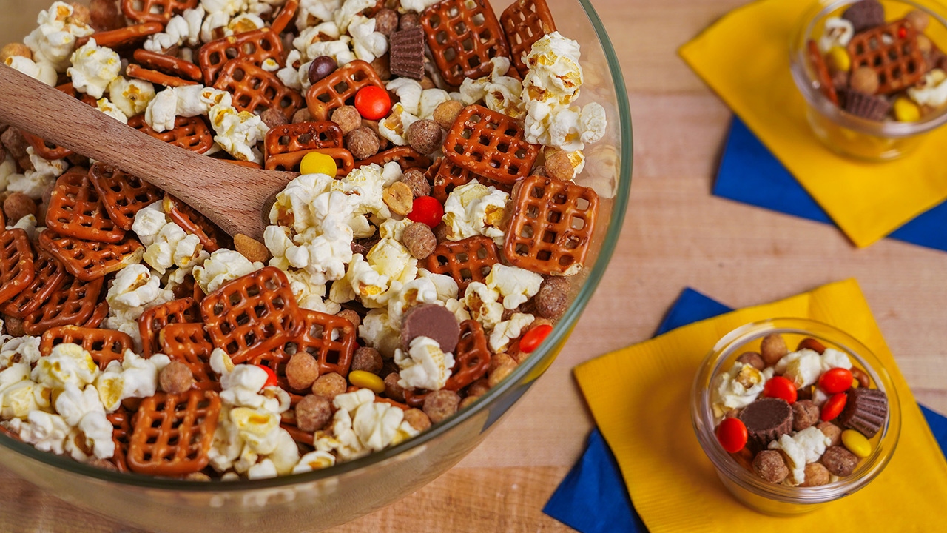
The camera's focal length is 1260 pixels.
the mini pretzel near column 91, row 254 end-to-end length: 1.4 in
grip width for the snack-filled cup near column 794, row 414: 3.0 in
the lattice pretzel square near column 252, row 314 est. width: 1.2 in
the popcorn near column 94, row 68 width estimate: 0.7 in
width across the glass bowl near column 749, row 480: 2.9 in
